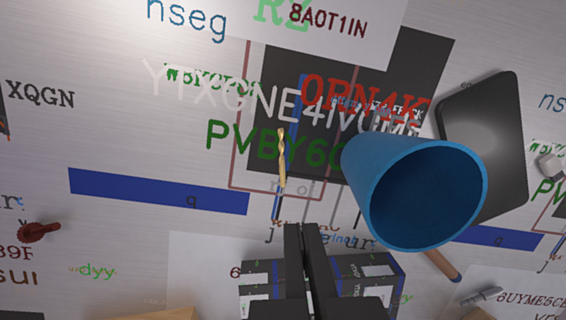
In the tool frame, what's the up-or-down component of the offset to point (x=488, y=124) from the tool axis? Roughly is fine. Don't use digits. Three centimetres up.
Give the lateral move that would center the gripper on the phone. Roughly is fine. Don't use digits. Twenty centimetres to the right.
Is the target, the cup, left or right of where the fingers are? Right.
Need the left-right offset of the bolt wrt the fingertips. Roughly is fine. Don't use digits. Twenty-four centimetres to the left.
